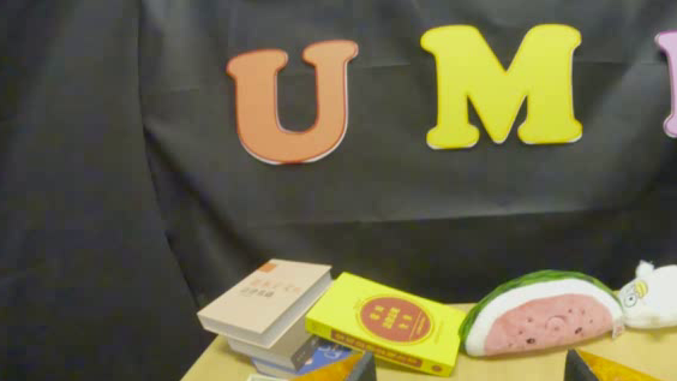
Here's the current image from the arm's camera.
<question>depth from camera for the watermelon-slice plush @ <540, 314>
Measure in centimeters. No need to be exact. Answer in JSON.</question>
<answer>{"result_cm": 53}</answer>
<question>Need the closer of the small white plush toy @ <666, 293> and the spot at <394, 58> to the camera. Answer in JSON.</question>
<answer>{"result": "small white plush toy @ <666, 293>"}</answer>
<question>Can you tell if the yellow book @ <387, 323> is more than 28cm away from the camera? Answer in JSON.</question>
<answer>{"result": true}</answer>
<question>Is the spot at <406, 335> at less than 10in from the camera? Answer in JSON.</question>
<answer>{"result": false}</answer>
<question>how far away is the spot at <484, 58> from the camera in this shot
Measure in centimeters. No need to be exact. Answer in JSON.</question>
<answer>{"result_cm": 75}</answer>
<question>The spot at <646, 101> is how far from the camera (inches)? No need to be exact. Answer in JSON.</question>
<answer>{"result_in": 26}</answer>
